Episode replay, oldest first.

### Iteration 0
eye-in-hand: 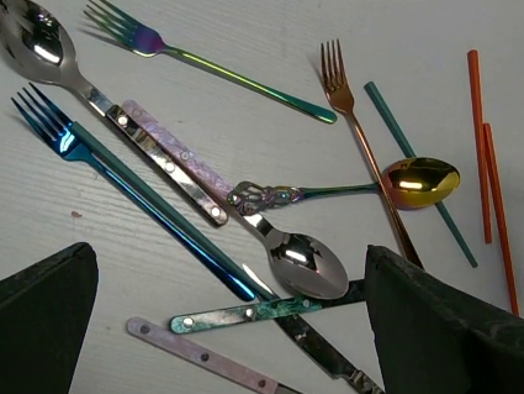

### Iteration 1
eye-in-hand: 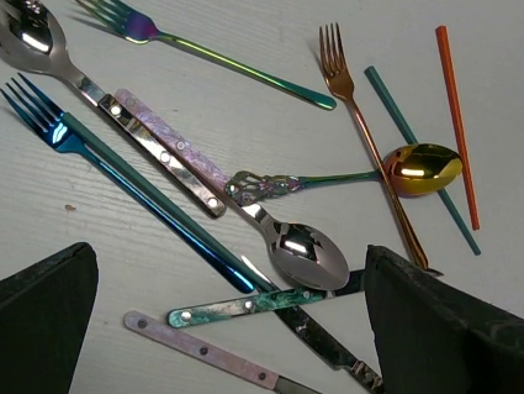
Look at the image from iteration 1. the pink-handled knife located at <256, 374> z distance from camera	0.34 meters
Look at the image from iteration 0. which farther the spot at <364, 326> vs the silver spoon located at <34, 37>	The spot at <364, 326>
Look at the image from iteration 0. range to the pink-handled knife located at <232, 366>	0.34 meters
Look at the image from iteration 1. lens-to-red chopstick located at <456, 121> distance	0.44 meters
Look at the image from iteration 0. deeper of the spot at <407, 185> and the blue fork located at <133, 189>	The spot at <407, 185>
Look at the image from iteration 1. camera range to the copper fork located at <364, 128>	0.40 meters
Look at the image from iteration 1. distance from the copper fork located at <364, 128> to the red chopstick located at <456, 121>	0.10 meters
